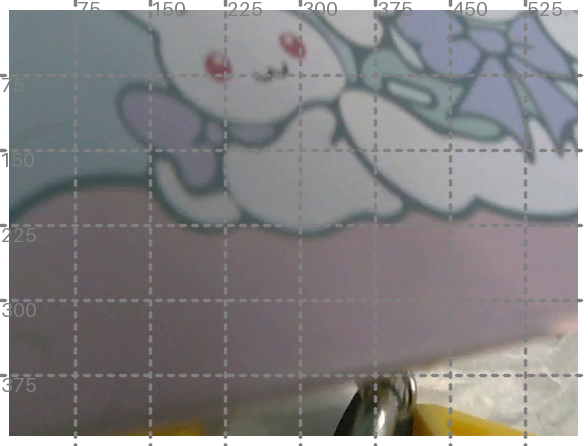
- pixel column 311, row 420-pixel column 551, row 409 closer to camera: pixel column 311, row 420
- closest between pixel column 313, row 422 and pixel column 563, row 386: pixel column 313, row 422
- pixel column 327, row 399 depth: 0.105 m
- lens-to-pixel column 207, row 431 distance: 0.094 m
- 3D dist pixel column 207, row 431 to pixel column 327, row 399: 0.027 m
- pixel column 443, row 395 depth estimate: 0.116 m
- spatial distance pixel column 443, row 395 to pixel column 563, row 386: 0.040 m
